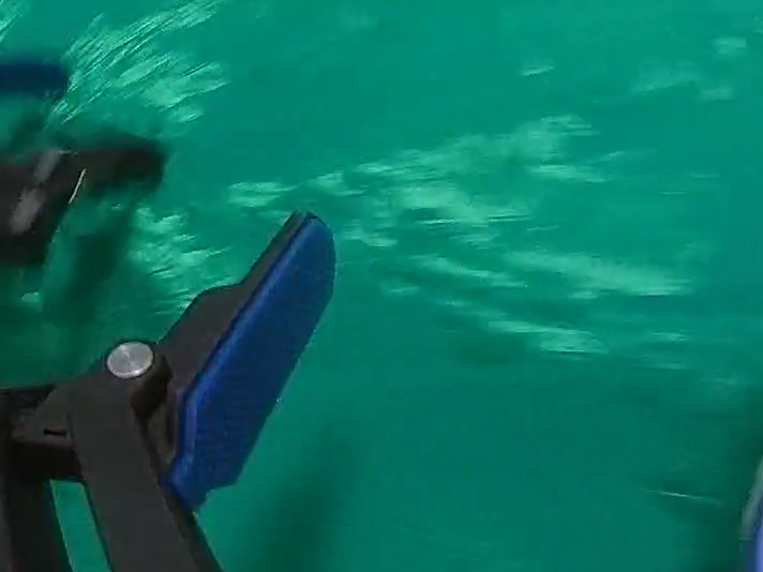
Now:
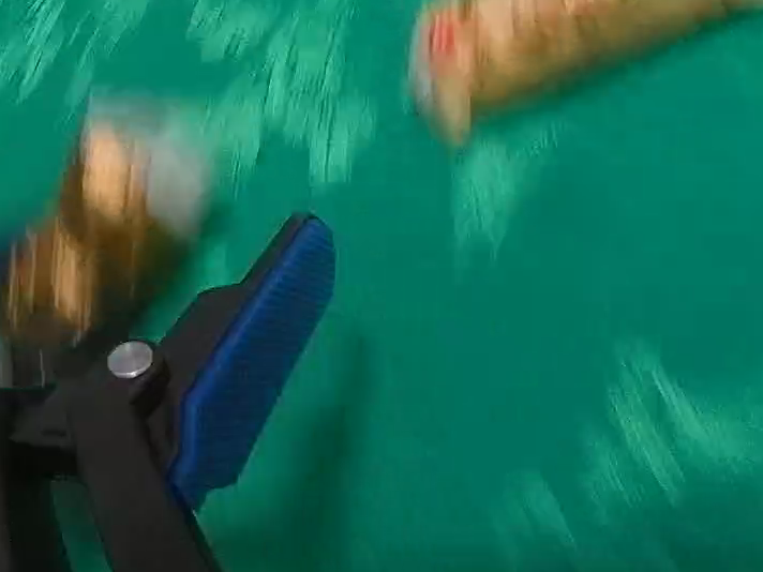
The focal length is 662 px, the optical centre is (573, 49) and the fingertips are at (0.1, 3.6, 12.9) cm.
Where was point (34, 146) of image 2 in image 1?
[66, 4]
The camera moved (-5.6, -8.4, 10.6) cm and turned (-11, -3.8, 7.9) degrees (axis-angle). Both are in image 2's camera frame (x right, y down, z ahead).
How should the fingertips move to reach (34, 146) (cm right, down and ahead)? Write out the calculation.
In image 1: (66, 4)
Lens distortion: too large to triangulate
Depth by eye ≈ 19.9 cm
Right of the camera ≈ -21.8 cm
Down from the camera ≈ 3.9 cm
Offset = (right, down, depth) − fingertips = (-21.8, 3.9, 19.9) − (0.1, 3.6, 12.9) = (-21.9, 0.3, 7.0) cm
Would the fingertips close on that exact spot? no
